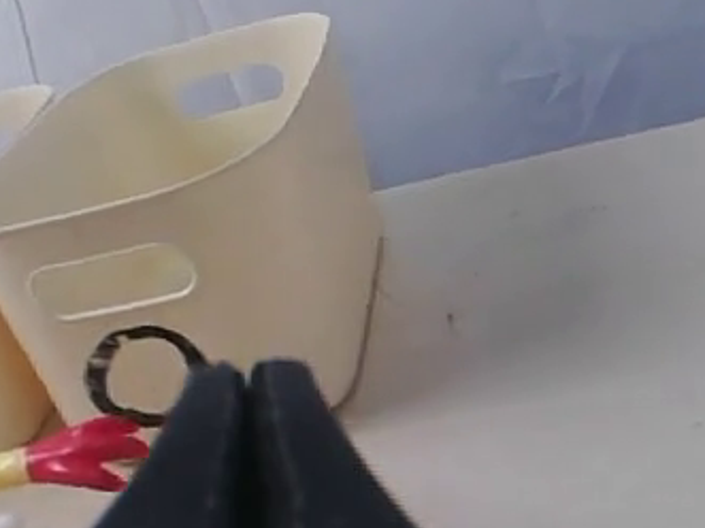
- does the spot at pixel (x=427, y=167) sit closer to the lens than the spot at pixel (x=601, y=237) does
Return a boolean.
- false
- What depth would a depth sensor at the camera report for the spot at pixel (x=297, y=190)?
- 46.2 centimeters
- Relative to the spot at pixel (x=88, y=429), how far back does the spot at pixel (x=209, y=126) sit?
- 29.2 centimeters
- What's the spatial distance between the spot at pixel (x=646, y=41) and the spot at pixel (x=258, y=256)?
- 44.3 centimeters
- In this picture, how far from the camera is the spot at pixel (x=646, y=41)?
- 78.0 centimeters
